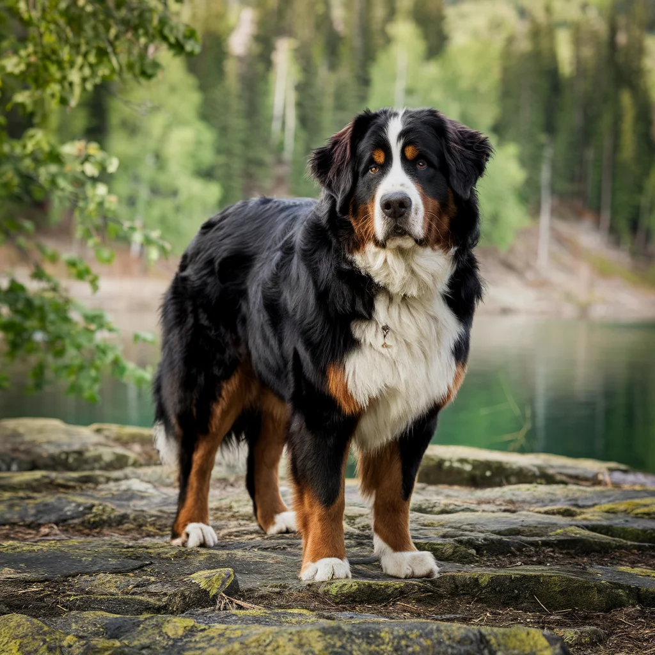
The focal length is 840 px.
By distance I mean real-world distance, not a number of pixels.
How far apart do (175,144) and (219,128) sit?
8.86 metres

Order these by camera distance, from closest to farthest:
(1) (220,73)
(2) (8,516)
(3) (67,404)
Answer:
(2) (8,516)
(3) (67,404)
(1) (220,73)

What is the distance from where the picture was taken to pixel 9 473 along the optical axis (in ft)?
17.6

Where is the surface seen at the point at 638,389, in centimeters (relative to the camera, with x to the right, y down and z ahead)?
(573, 114, 1547)

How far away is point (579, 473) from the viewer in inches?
254

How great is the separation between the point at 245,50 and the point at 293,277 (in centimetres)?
3851

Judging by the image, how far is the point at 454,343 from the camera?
348cm

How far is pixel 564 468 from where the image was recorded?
654cm

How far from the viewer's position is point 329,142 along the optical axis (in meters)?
3.67

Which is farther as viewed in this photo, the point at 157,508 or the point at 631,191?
the point at 631,191

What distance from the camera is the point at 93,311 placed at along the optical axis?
22.4ft

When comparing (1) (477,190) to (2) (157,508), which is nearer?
(1) (477,190)

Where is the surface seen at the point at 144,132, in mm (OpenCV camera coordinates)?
(-6212, -6647, 28500)

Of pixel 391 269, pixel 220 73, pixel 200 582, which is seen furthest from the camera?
pixel 220 73

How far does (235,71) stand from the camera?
124 ft

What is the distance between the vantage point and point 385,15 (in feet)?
142

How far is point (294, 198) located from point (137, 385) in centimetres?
277

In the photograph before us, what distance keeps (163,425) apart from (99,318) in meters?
2.55

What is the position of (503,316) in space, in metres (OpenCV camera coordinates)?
(6.30, -0.38, 30.05)

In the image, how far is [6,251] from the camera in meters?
25.7

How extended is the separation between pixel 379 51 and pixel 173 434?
3895 cm

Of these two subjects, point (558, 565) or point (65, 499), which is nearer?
point (558, 565)

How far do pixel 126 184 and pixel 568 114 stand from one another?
27057mm
